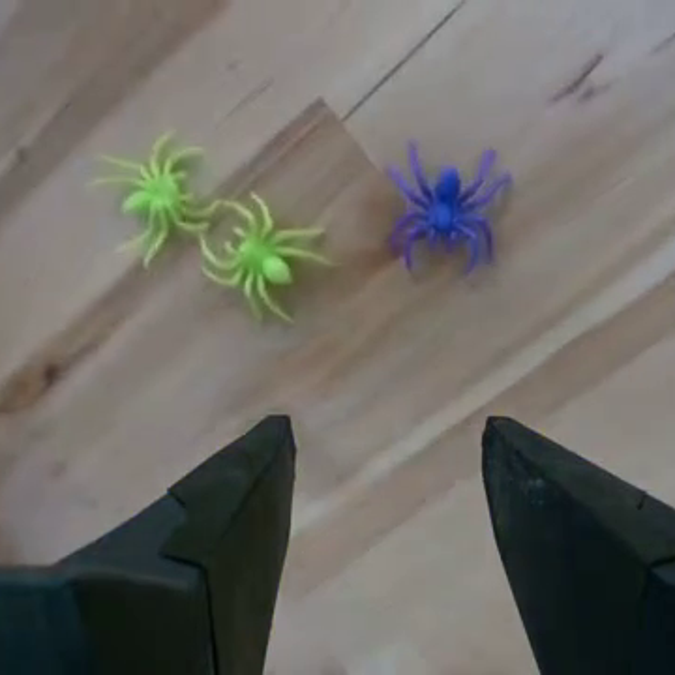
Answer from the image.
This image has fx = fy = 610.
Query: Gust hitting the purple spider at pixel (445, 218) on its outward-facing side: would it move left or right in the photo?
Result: Left.
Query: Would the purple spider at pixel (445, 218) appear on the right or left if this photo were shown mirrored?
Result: Left.
